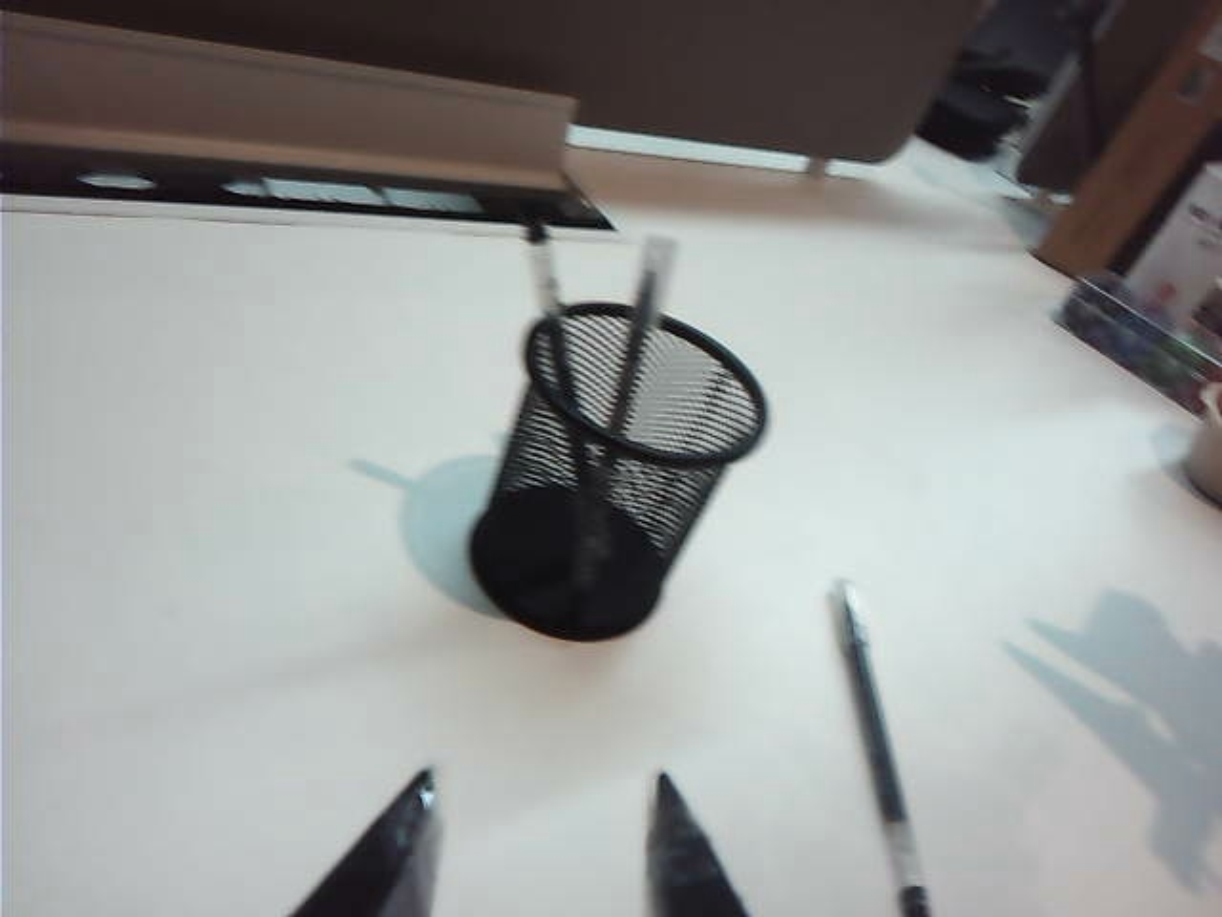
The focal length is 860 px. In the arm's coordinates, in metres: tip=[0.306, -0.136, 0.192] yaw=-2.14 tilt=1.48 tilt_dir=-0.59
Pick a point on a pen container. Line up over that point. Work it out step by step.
Pen container: at (608, 476)
Spot straight below the gripper: below the image
Offset right in the image ≈ 0.021 m
Offset up in the image ≈ 0.173 m
Image right, in the arm's axes = (cos(yaw), sin(yaw)) = (cos(-2.14), sin(-2.14)) = (-0.539, -0.842)
Image up, in the arm's axes = (-sin(yaw), cos(yaw)) = (0.842, -0.539)
Move = offset right * image right + offset up * image up = 0.021 * (-0.539, -0.842) + 0.173 * (0.842, -0.539) = (0.134, -0.111) m
New position = tip + move = (0.306, -0.136) + (0.134, -0.111) = (0.440, -0.247) m
Distance to move = sqrt(0.134^2 + (-0.111)^2) = 0.174 m
Lined up before moving (within 0.02 m)? 0.174 >= 0.02, so no
